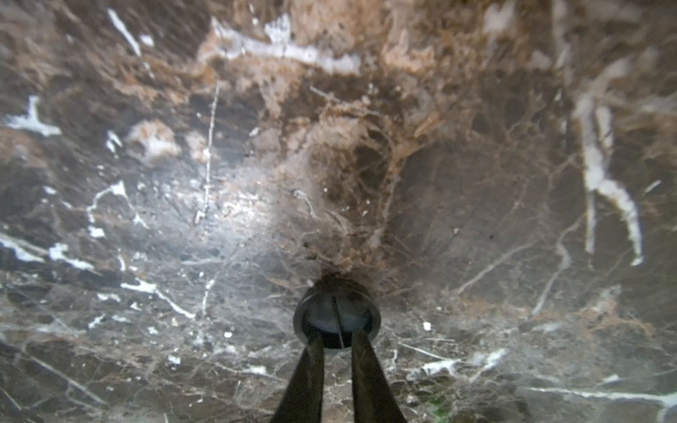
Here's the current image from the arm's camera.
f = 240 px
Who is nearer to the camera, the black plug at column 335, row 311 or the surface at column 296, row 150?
The surface at column 296, row 150
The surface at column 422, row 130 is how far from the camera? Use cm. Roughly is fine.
8cm
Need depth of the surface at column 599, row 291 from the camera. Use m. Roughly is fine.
0.11m
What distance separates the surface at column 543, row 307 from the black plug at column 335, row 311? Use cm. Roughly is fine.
10cm
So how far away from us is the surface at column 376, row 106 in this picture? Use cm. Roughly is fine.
7cm
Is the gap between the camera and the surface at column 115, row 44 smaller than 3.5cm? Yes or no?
No
